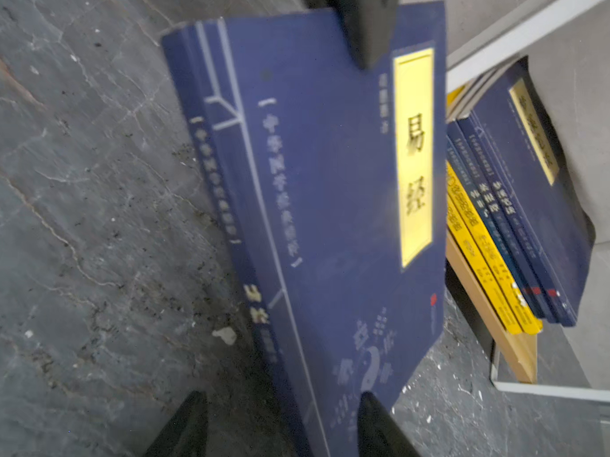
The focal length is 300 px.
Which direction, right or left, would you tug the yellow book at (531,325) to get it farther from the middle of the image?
right

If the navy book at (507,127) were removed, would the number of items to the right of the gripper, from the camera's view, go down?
yes

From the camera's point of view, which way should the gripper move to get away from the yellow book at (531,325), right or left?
left

